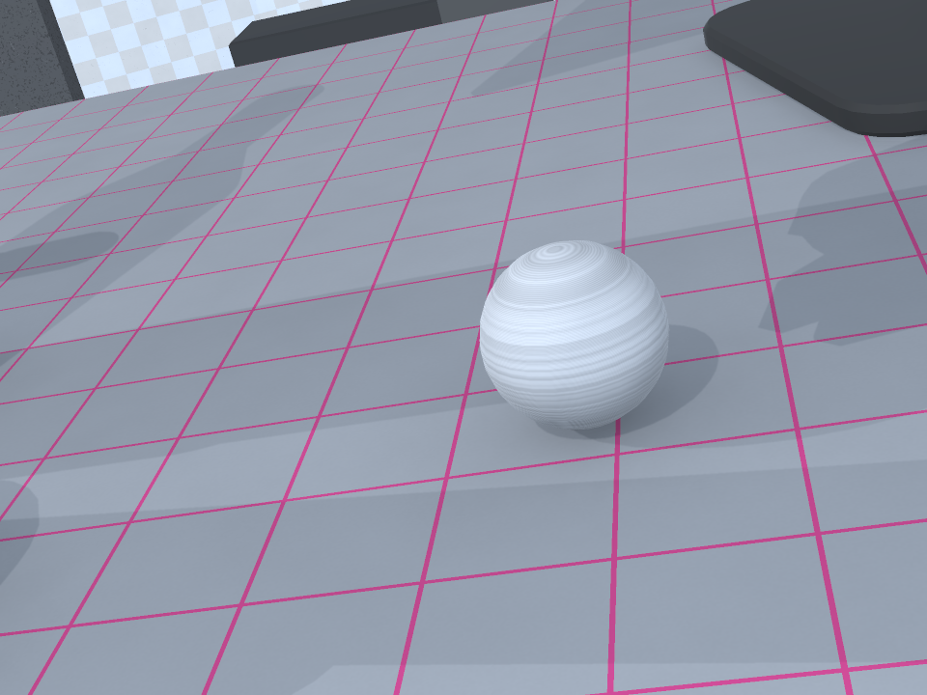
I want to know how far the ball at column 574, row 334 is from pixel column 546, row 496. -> 1.3 inches
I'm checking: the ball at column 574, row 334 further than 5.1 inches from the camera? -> Yes
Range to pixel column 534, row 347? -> 10.7 inches
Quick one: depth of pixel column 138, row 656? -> 10.1 inches
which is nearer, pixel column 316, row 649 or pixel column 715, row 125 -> Pixel column 316, row 649
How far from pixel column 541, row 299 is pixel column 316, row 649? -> 3.2 inches
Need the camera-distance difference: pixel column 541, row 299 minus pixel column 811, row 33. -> -8.3 inches
